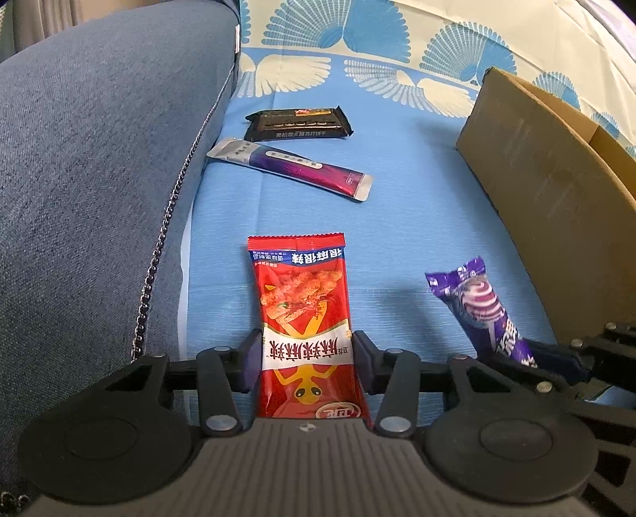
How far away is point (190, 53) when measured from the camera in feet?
0.620

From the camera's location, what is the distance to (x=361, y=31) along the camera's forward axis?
0.415 metres

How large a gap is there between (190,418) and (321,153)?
0.266 meters

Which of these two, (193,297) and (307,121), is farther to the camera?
(307,121)

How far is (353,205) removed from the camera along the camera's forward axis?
250mm

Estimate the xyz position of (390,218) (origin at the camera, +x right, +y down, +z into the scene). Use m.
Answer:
(0.067, -0.039, 0.245)

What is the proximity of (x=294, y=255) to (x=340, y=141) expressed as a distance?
0.650ft

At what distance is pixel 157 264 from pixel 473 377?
6.47 inches

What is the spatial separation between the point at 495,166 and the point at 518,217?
69 millimetres

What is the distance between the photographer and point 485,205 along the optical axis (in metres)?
0.281

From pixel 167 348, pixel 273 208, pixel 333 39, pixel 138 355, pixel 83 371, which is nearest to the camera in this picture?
pixel 83 371

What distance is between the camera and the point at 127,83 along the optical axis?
0.111 metres

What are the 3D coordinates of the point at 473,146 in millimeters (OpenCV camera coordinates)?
(202, -147, 308)

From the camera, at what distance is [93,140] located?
0.293 feet

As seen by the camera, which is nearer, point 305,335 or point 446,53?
point 305,335

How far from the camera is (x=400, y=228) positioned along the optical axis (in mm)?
240

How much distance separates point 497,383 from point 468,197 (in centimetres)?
26.6

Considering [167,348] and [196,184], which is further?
[196,184]

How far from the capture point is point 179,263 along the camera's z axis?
0.638 feet

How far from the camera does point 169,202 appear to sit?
7.08 inches

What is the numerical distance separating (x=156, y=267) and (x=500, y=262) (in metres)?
0.273

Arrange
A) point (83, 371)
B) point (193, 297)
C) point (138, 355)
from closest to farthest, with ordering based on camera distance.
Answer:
1. point (83, 371)
2. point (138, 355)
3. point (193, 297)

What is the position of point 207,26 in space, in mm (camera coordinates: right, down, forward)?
(-117, -268, 238)
